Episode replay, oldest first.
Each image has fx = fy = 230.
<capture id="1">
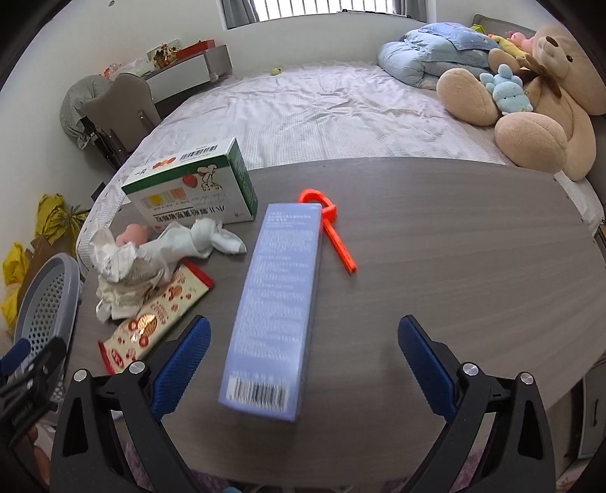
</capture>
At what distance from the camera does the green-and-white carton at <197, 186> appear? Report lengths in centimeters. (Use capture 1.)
18.2
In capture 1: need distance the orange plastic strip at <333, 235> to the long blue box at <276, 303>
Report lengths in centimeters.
8.2
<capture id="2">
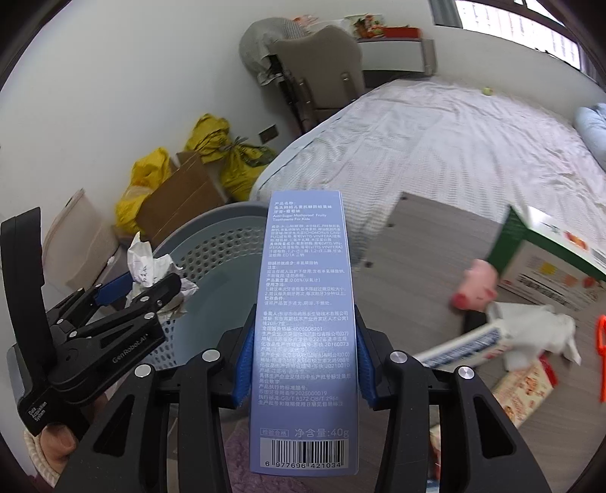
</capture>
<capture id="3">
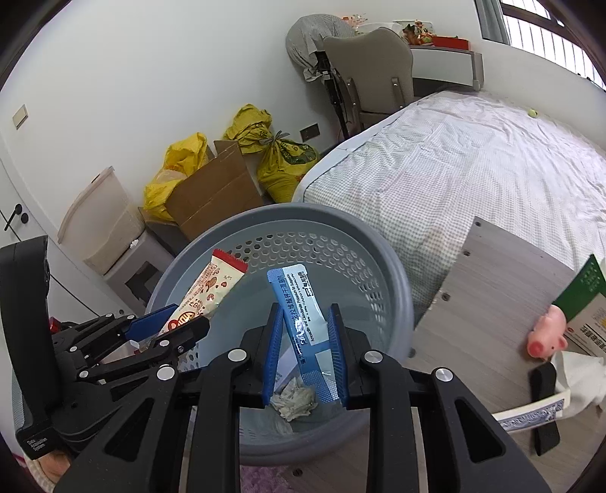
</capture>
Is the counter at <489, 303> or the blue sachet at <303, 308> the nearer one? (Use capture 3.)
blue sachet
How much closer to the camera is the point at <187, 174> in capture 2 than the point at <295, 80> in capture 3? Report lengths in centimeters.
30.3
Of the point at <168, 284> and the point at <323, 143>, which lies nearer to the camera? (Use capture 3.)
point at <168, 284>
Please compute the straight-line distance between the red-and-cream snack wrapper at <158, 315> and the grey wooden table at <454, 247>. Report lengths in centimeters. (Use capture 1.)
26.4
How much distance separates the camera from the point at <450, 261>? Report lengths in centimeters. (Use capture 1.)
17.1
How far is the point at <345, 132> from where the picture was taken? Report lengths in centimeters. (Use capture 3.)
137.5
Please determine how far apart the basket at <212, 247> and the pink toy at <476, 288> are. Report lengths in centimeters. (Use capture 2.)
33.8
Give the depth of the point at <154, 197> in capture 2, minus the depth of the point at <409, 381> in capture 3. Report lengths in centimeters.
69.1
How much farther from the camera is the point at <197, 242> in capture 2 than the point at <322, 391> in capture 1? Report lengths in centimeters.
18.8
